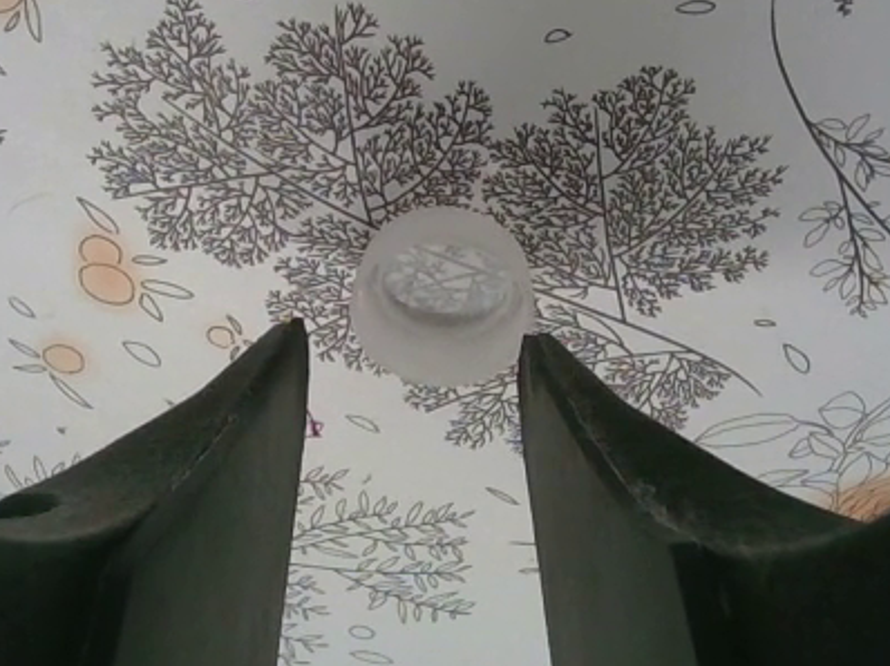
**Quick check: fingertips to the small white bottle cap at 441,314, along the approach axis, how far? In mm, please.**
15 mm or so.

